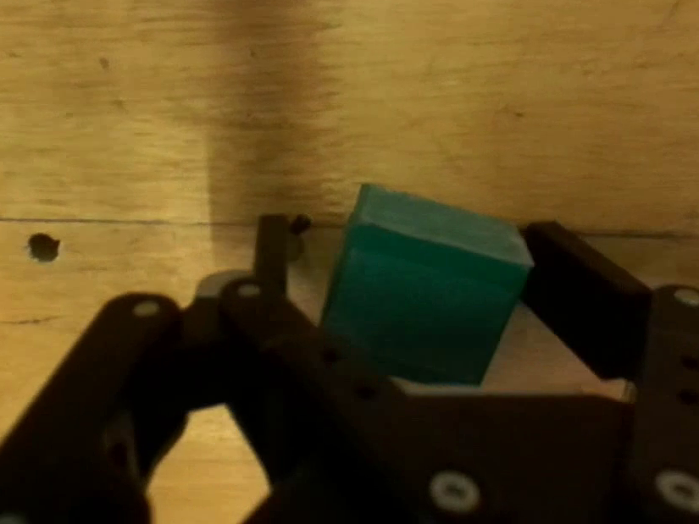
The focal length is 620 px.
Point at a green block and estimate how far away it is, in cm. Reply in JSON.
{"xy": [434, 262], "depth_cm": 13.9}
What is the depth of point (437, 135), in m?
0.157
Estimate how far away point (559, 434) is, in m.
0.087
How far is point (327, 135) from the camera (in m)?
0.162
